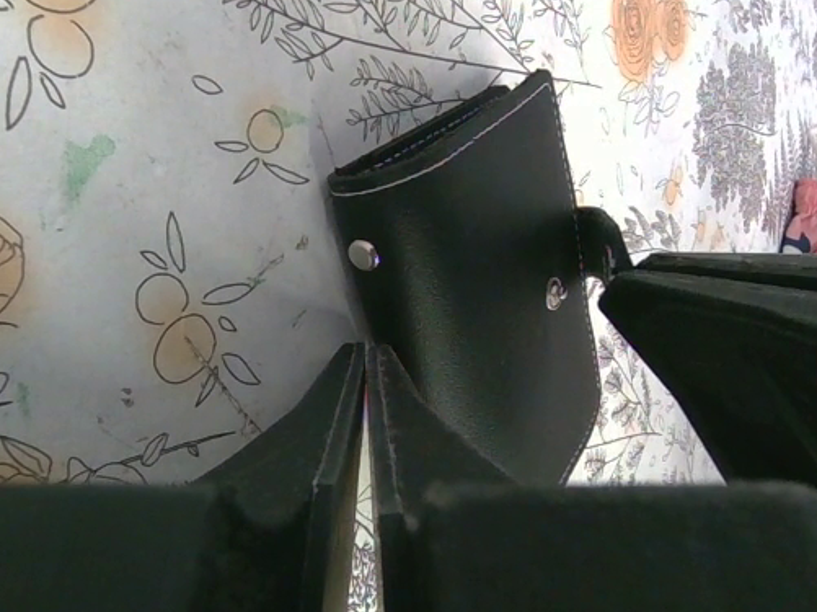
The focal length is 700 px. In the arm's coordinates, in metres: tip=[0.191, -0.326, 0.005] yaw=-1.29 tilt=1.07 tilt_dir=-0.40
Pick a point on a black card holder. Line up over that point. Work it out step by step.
Black card holder: pixel (455, 221)
Spot straight below the gripper: (348, 354)
Gap right in the picture ≈ 0.012 m
Gap up in the picture ≈ 0.030 m
Picture right, in the arm's axes = (cos(yaw), sin(yaw)) = (cos(-1.29), sin(-1.29)) = (0.277, -0.961)
Picture up, in the arm's axes = (-sin(yaw), cos(yaw)) = (0.961, 0.277)
Move = gap right × picture right + gap up × picture up = 0.012 × (0.277, -0.961) + 0.030 × (0.961, 0.277) = (0.032, -0.003) m
Target = tip + move = (0.191, -0.326) + (0.032, -0.003) = (0.223, -0.329) m
Distance to move = √(0.032² + (-0.003)²) = 0.032 m
Already lined up (within 0.02 m)? 0.032 ≥ 0.02, so no
